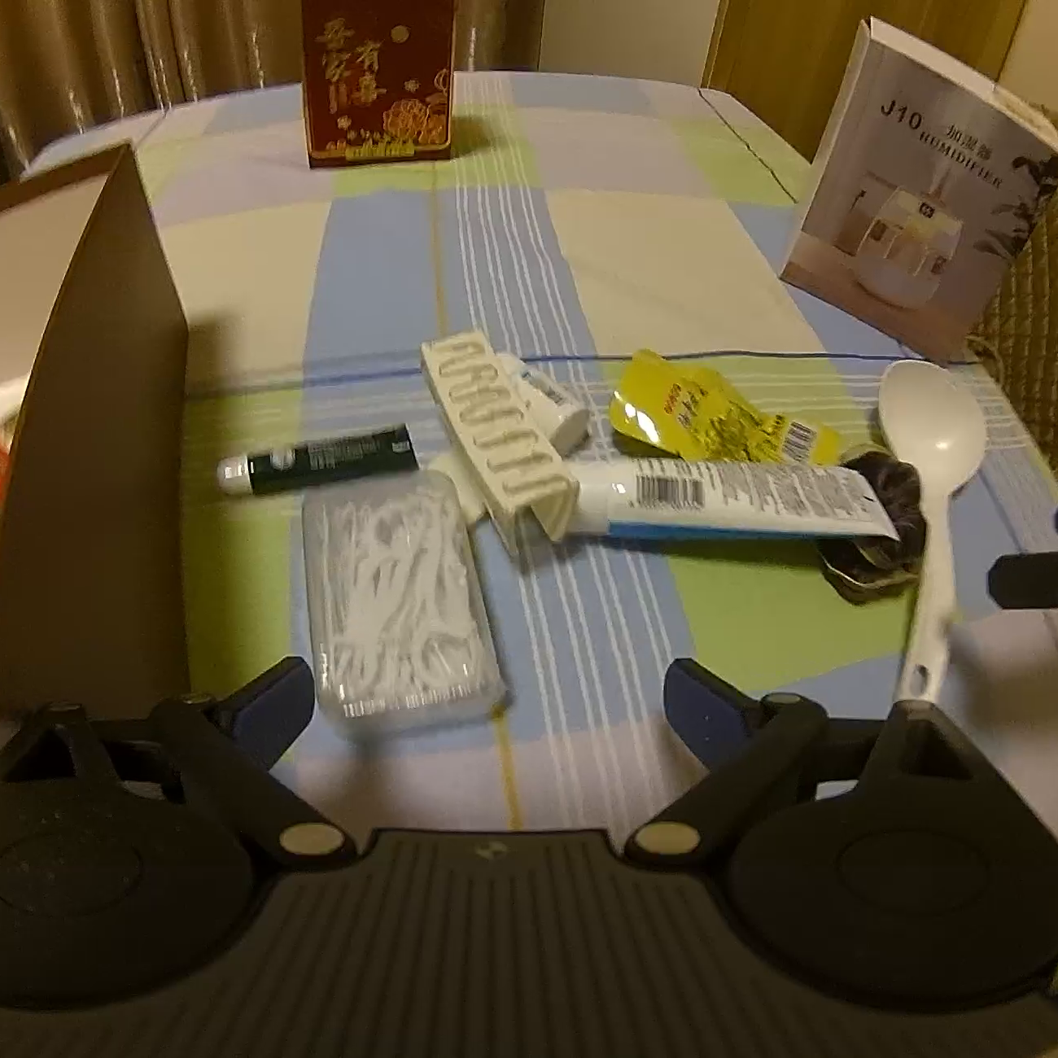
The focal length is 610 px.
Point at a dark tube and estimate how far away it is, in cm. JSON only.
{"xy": [314, 468], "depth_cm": 22.8}
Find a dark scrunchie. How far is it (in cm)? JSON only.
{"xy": [905, 508], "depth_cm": 21.0}
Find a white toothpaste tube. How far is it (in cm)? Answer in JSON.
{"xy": [731, 492], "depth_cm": 20.4}
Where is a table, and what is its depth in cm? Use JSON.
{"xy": [583, 269], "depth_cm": 31.7}
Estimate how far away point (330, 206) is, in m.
0.34
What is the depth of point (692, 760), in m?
0.18
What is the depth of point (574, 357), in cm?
27.8
